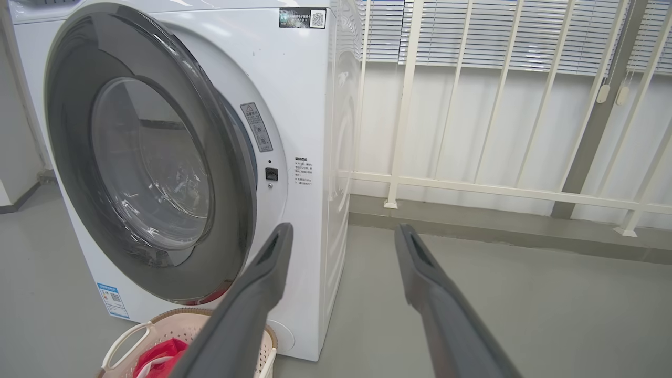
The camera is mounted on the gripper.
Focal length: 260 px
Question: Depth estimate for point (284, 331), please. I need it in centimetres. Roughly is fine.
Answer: about 55 centimetres

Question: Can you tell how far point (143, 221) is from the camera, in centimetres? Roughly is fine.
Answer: about 53 centimetres

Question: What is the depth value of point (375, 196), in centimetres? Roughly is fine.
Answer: about 138 centimetres

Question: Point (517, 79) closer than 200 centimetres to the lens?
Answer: yep

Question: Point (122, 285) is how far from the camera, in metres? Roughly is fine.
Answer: about 0.61 metres

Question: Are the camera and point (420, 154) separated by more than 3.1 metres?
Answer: nope

